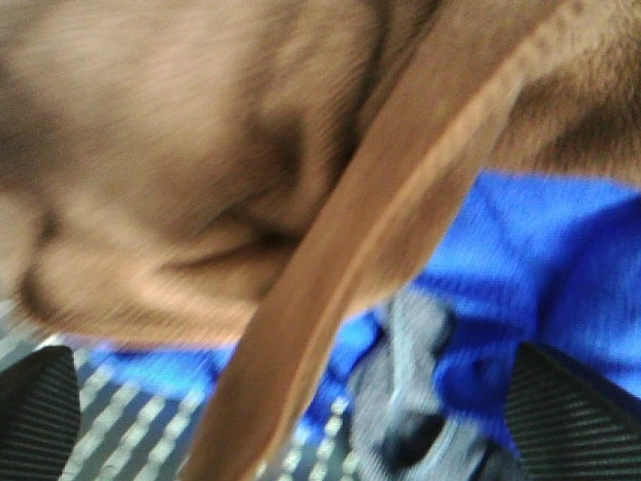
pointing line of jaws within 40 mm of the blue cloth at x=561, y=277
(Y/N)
N

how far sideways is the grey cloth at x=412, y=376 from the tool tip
Right by 38 mm

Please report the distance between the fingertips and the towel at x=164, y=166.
About 70 mm

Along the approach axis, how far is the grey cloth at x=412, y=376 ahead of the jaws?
About 43 mm

